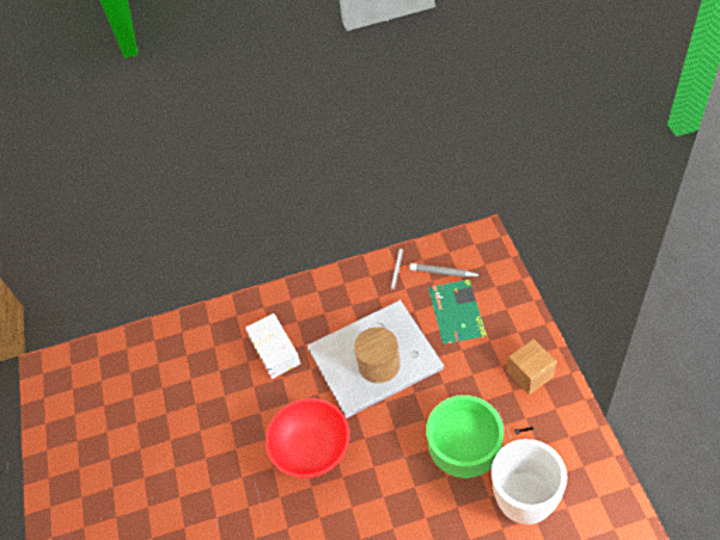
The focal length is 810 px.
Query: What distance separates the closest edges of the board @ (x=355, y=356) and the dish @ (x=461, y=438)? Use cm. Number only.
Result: 5.2
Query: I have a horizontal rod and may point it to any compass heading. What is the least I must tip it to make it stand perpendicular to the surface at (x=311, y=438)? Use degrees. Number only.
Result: 90
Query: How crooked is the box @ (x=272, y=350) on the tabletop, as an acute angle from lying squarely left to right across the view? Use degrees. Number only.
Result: 62
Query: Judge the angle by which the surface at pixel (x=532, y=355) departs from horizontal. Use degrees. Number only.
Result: 0
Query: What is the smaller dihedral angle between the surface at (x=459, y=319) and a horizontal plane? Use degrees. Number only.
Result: 0
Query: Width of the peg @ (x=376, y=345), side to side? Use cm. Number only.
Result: 5.0
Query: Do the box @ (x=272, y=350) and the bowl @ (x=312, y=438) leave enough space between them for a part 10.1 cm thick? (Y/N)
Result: N
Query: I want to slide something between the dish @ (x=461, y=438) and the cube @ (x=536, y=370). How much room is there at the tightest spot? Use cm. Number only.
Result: 5.4
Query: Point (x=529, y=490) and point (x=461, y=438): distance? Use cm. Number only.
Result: 9.0
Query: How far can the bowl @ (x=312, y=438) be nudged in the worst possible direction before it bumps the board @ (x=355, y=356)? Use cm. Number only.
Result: 1.5
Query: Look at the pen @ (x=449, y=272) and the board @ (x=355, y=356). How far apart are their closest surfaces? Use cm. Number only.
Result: 5.1
